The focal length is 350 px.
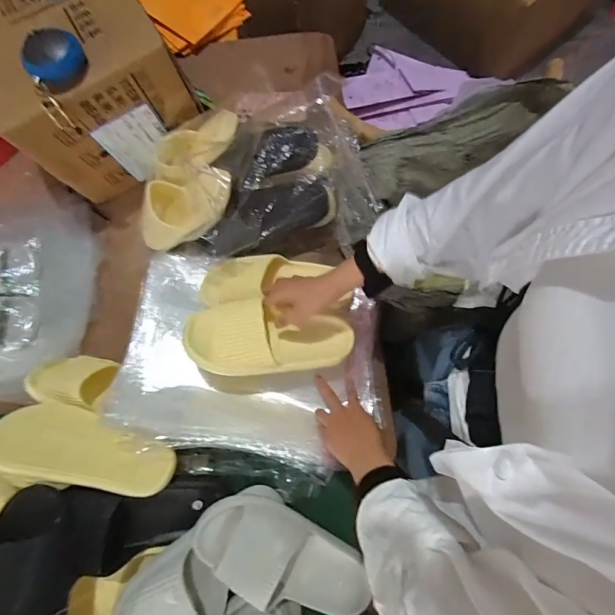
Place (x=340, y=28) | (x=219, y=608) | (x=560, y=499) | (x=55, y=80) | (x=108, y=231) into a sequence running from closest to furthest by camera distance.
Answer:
(x=560, y=499) → (x=55, y=80) → (x=219, y=608) → (x=108, y=231) → (x=340, y=28)

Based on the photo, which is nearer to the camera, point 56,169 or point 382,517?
point 382,517

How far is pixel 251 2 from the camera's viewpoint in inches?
43.50

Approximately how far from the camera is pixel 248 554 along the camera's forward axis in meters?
0.504

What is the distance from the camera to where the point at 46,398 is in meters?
0.569

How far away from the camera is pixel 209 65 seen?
770 millimetres

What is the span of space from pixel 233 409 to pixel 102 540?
0.231 meters

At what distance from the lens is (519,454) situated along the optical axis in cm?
20.5

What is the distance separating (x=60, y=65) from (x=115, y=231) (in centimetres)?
29.0

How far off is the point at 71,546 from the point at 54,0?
0.799m

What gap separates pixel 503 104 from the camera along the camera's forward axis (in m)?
0.600

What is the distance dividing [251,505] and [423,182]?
62.1cm

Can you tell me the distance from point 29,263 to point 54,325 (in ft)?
0.413

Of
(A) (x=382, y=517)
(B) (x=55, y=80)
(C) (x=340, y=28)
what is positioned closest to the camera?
(A) (x=382, y=517)

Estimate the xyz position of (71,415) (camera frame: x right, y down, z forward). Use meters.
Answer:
(-0.349, 0.157, 0.553)

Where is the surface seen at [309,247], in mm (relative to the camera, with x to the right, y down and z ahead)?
(7, -119, 673)

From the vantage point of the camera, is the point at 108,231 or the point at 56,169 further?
the point at 108,231

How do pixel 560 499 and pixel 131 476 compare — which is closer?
pixel 560 499

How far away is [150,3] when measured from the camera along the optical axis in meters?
0.762

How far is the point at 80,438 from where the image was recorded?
532 mm

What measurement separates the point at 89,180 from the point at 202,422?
0.486 meters

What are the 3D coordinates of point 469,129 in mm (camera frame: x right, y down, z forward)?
(300, -329, 610)

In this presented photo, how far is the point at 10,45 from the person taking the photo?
50.5cm
